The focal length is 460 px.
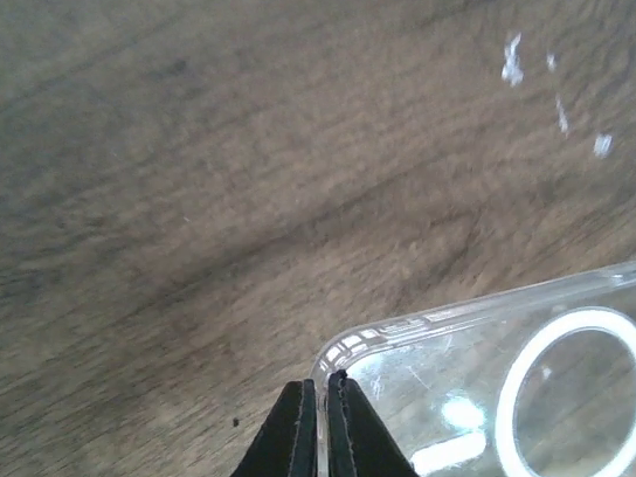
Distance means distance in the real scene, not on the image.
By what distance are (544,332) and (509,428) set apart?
0.034 meters

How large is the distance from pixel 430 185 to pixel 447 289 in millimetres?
35

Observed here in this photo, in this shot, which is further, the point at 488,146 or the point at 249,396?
the point at 488,146

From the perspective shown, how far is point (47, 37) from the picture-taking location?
5.30 inches

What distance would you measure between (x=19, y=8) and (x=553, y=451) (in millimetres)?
220

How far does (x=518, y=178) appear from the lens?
6.30 inches

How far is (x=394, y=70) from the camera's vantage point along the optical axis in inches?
6.14

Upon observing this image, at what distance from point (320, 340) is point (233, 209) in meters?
0.048

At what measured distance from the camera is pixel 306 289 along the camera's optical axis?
0.140 m

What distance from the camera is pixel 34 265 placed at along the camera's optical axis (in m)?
0.126

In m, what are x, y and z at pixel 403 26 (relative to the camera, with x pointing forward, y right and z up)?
(0.159, 0.030, 0.074)

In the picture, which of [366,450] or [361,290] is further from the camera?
[361,290]

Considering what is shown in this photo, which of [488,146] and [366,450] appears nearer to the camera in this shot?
[366,450]

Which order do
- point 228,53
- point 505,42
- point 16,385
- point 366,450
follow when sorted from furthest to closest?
point 505,42 > point 228,53 > point 16,385 > point 366,450

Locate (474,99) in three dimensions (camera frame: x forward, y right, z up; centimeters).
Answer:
(16.1, 5.5, 4.9)

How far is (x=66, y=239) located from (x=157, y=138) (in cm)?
3.9

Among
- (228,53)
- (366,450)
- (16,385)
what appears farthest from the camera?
(228,53)

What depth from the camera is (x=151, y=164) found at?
136mm

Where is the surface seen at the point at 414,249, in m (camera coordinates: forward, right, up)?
(0.149, 0.031, -0.004)

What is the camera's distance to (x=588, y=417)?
157 millimetres

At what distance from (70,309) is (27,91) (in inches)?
2.53

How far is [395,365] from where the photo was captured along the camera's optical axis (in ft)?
0.464

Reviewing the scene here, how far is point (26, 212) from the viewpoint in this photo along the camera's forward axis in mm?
127
